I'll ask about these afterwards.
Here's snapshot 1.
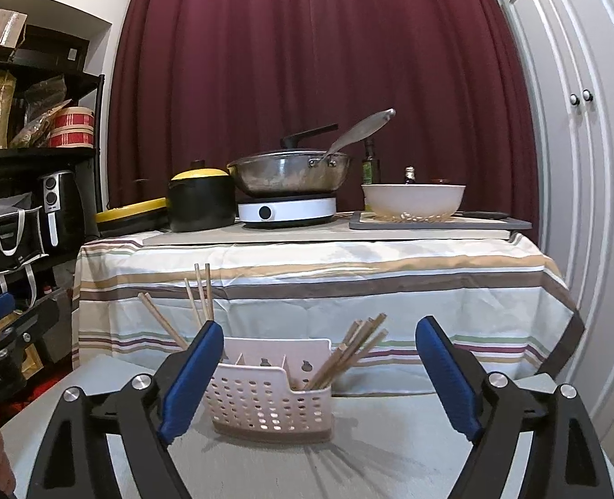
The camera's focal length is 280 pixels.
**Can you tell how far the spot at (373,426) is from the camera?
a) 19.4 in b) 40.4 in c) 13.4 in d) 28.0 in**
c

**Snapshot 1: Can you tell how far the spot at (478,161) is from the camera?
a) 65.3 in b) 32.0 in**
b

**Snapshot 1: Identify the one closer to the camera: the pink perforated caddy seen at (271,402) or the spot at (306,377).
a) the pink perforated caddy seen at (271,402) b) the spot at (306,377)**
a

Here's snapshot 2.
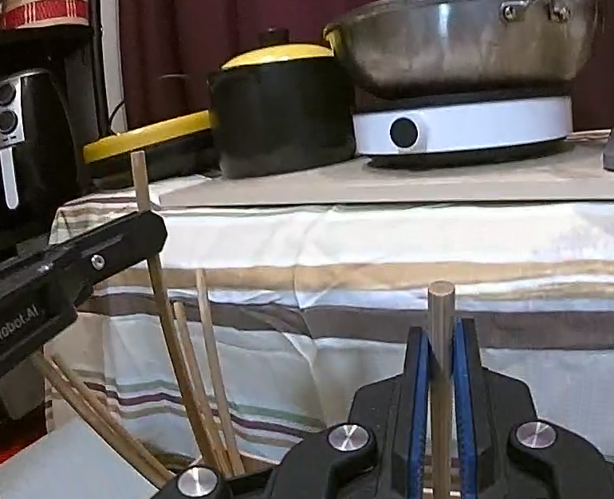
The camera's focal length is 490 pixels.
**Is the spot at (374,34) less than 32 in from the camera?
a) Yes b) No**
a

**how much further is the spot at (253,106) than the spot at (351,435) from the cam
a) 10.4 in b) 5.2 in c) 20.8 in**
c

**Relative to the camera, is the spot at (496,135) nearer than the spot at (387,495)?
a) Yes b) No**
b

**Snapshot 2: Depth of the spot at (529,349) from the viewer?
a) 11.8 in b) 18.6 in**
a

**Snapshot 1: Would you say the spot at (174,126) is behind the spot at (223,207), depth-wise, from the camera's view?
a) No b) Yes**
b

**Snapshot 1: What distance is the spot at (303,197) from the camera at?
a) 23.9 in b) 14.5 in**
a

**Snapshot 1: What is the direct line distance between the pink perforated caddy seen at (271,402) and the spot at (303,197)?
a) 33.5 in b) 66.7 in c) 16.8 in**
c

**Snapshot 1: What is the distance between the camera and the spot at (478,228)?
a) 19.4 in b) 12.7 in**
a

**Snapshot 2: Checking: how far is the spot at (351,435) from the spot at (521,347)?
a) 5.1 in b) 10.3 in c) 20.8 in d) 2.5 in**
b

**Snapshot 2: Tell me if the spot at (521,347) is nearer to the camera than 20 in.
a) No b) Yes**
b

